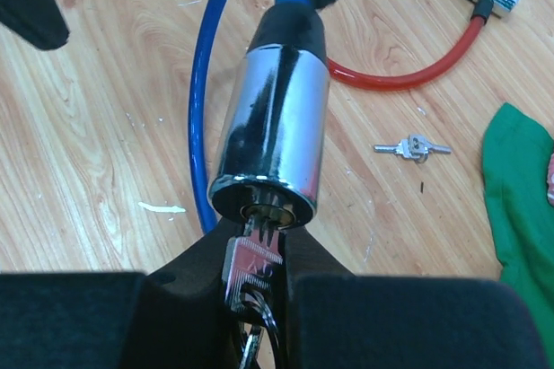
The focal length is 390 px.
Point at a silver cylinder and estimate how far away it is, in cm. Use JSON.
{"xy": [265, 181], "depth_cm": 7.7}
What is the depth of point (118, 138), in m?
0.30
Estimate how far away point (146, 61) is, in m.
0.33
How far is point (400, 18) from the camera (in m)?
0.40
